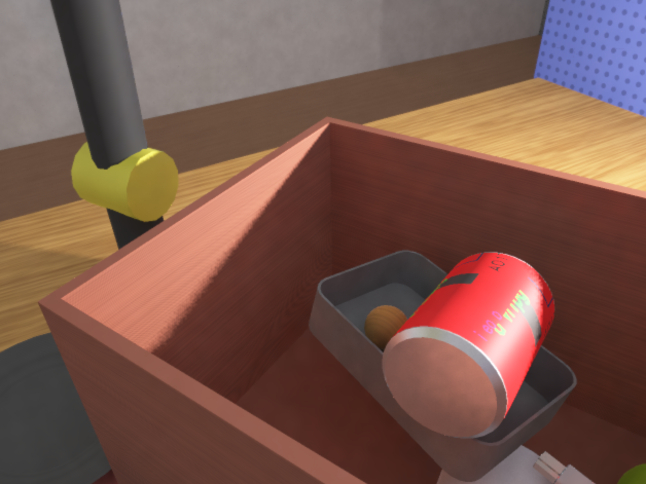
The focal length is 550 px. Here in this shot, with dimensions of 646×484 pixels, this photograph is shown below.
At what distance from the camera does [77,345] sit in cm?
30.5

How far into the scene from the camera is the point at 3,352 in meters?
0.55

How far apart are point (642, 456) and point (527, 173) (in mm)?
258

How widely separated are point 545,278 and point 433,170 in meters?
0.13

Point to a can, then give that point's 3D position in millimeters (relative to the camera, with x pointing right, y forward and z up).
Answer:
[470, 345], at (77, 293, -55)

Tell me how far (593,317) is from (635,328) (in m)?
0.03

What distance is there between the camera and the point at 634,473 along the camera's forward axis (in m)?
0.40

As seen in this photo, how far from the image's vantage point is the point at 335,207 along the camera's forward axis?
54.5 cm

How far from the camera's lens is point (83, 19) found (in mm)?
410

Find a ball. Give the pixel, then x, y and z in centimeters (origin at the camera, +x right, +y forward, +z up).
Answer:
(384,325), at (4.4, 40.0, -6.0)

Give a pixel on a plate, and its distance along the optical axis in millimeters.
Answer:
(13, 434), 485 millimeters

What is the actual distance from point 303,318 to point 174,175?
196mm

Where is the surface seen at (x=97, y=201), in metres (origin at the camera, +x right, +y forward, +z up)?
(-0.210, 0.502, 0.037)

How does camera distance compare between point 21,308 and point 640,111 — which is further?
point 640,111

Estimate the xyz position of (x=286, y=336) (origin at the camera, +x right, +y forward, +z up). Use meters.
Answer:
(-0.037, 0.555, -0.096)

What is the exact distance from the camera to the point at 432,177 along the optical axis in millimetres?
465

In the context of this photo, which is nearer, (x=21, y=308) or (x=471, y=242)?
(x=471, y=242)

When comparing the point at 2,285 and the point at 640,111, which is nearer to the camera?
the point at 2,285

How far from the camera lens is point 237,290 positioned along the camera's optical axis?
456mm

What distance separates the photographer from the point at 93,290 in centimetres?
32.7
